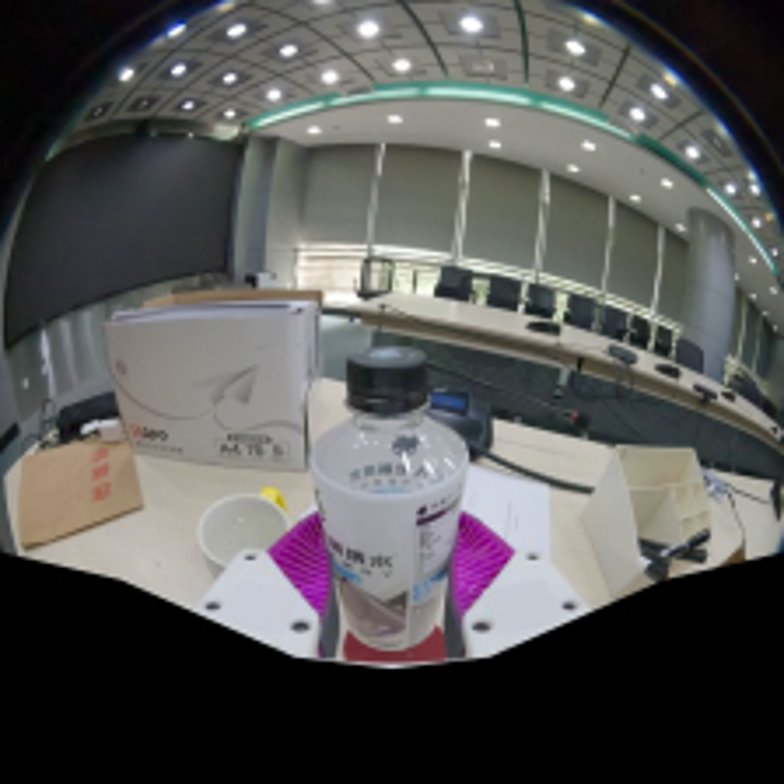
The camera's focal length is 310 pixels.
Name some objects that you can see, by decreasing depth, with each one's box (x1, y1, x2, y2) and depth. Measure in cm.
1. black office chair: [357, 256, 396, 301], 456.0 cm
2. black office chair: [434, 266, 472, 301], 428.8 cm
3. black office chair: [486, 276, 522, 312], 420.4 cm
4. black office chair: [525, 284, 556, 318], 416.4 cm
5. black office chair: [630, 315, 651, 350], 383.9 cm
6. black office chair: [602, 304, 626, 340], 372.4 cm
7. black office chair: [564, 294, 595, 329], 367.1 cm
8. black electronic device: [609, 343, 637, 364], 133.0 cm
9. black electronic device: [427, 388, 494, 458], 51.7 cm
10. white paper sheet: [462, 466, 550, 556], 36.7 cm
11. white cup: [196, 494, 290, 574], 23.5 cm

